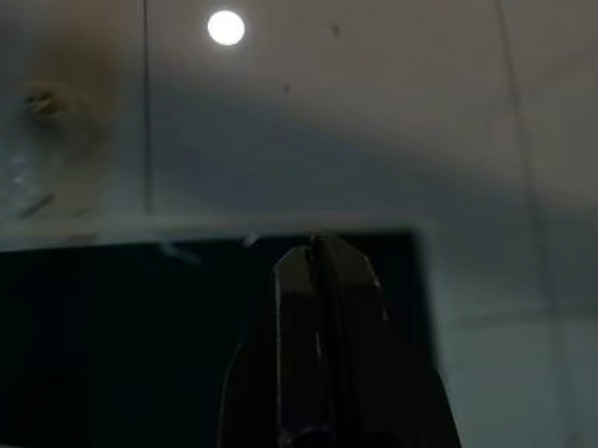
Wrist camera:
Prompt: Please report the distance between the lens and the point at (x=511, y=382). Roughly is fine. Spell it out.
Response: nine hundred seven millimetres

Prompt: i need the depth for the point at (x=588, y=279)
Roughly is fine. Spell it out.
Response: nine hundred seventy-eight millimetres

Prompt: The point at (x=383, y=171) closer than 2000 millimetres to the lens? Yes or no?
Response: yes

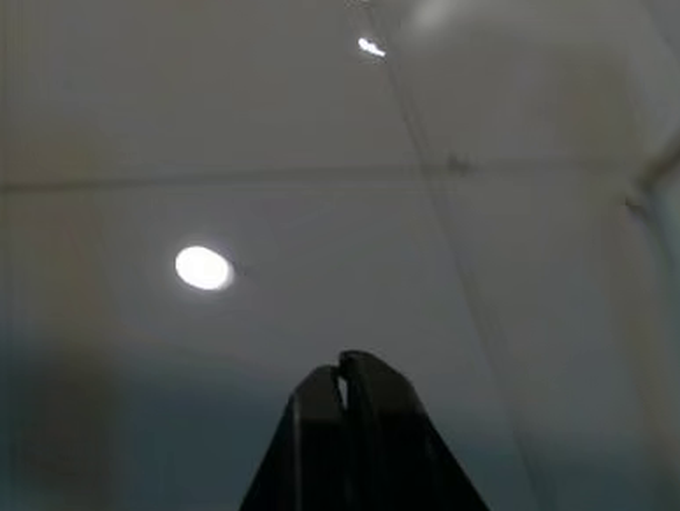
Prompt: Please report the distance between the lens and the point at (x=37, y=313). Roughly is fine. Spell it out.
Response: eight hundred thirty-three millimetres

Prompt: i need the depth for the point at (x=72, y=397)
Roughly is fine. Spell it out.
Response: eight hundred one millimetres

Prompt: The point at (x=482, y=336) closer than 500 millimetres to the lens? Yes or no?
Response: no

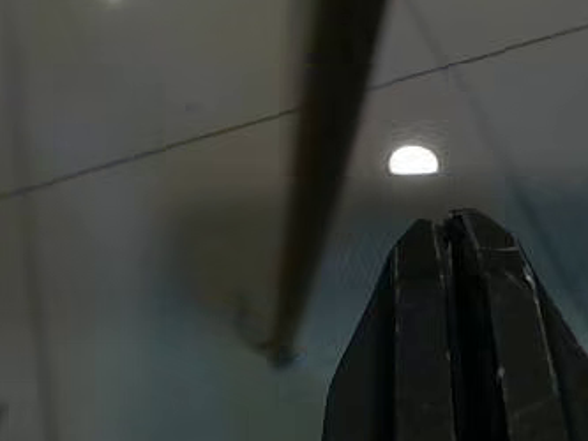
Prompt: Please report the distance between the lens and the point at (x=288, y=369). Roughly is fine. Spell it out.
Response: eight hundred forty-nine millimetres

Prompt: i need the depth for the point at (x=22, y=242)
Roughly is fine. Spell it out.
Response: nine hundred fifty millimetres

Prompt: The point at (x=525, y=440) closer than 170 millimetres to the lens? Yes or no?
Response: yes

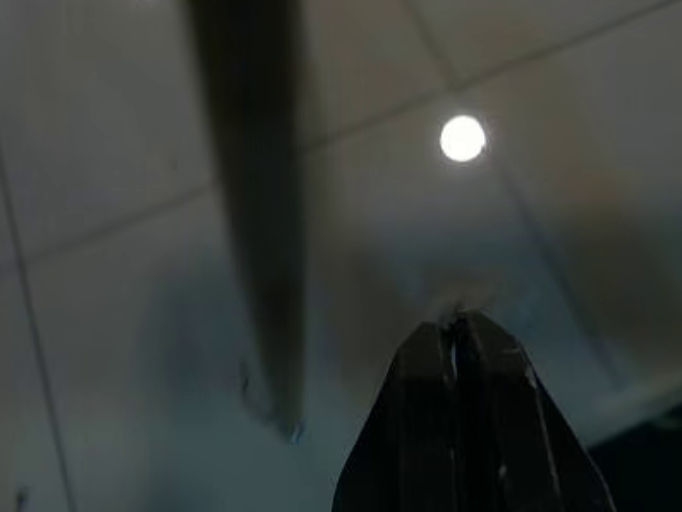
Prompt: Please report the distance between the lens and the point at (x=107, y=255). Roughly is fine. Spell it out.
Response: nine hundred nine millimetres

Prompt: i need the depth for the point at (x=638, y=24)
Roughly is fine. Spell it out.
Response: nine hundred twenty-five millimetres

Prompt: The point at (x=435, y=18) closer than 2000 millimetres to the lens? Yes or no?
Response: yes

